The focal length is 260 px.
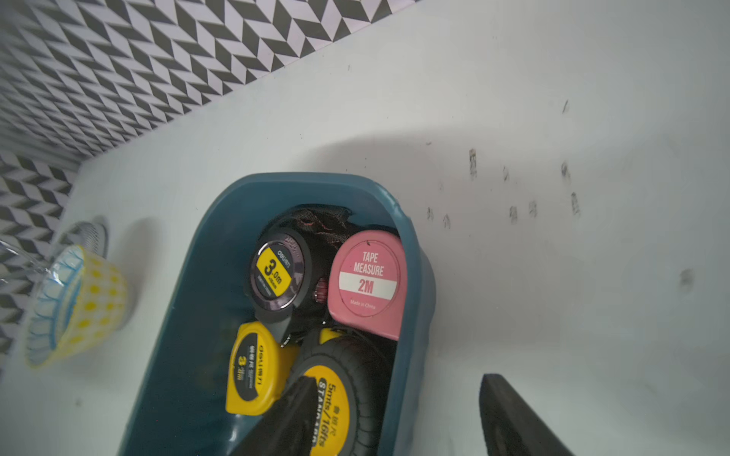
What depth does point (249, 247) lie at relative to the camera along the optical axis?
193 millimetres

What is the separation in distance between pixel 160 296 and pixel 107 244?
8.39 inches

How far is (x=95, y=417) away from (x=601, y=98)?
0.550 meters

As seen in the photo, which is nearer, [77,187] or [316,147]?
[316,147]

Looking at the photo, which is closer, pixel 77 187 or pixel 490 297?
pixel 490 297

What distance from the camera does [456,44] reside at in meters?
0.206

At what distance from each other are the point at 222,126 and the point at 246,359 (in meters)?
0.306

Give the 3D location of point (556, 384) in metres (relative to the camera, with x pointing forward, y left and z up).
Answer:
(0.124, -0.087, -0.067)

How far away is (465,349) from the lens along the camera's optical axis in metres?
0.145

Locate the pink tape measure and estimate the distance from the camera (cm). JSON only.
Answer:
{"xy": [367, 282], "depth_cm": 14.2}

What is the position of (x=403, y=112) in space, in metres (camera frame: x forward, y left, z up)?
(0.212, -0.022, 0.096)

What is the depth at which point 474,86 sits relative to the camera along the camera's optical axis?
18.8 cm

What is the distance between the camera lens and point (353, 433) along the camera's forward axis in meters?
0.120

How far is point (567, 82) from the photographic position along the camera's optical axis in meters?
0.160

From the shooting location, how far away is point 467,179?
17.2 cm

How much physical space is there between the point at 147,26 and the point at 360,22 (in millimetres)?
244

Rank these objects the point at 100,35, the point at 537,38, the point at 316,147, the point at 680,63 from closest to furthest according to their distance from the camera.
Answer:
the point at 680,63 < the point at 537,38 < the point at 316,147 < the point at 100,35

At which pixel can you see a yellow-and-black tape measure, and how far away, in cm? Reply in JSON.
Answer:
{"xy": [335, 398], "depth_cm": 12.7}

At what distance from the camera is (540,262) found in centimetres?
14.1
